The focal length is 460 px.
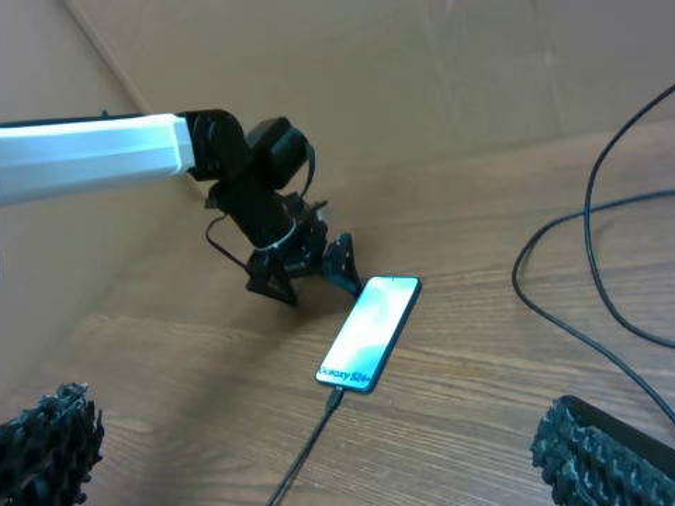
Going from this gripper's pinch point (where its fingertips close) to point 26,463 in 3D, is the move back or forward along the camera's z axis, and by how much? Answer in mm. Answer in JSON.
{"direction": "back", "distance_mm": 24}

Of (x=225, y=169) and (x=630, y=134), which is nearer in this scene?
(x=225, y=169)

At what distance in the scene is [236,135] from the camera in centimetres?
45.6

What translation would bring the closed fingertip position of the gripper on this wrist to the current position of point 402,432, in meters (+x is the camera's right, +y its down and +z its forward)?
(0.061, 0.129, 0.321)

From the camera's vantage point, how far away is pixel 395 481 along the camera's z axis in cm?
38.5

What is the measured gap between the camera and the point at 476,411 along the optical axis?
399 mm

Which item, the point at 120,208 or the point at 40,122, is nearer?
the point at 40,122

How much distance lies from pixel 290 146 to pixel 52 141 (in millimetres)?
240

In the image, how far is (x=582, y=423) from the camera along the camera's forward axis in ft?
0.282

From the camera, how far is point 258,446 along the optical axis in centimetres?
48.1

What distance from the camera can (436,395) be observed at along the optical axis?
0.428 meters

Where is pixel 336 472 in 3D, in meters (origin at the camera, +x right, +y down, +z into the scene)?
(-0.001, 0.201, 0.416)

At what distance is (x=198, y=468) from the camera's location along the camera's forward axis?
497mm

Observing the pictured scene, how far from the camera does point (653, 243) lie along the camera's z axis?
444mm

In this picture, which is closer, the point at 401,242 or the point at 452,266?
the point at 452,266

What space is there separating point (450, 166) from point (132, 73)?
720 mm

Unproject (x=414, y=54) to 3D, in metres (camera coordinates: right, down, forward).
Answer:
(0.111, -0.288, 0.658)

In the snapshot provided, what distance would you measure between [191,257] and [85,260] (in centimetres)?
26.1

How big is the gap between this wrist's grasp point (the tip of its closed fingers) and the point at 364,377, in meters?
0.393

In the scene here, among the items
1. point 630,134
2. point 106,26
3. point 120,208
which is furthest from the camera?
point 120,208

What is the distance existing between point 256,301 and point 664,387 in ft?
1.666

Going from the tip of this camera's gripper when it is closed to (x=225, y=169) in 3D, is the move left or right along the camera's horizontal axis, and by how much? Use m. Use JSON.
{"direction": "left", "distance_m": 0.110}

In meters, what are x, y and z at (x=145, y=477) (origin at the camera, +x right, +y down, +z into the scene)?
(-0.224, 0.262, 0.526)

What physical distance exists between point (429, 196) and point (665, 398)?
0.412 meters

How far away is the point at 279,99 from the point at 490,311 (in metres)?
0.559

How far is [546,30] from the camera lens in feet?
1.849

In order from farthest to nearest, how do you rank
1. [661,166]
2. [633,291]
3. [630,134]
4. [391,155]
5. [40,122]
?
[391,155] → [630,134] → [661,166] → [633,291] → [40,122]
